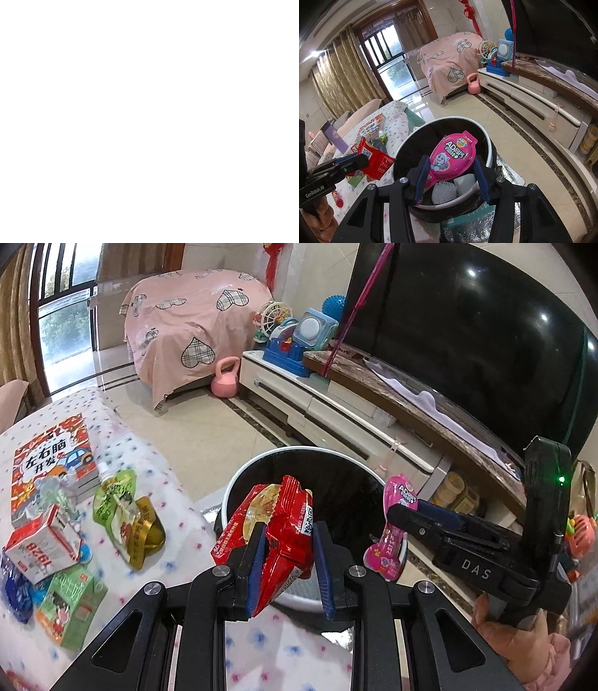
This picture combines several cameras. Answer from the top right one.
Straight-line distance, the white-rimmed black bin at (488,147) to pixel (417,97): 208cm.
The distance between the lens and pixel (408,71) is 316cm.
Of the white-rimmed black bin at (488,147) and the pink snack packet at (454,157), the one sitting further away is the white-rimmed black bin.
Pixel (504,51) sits 80cm from the camera.
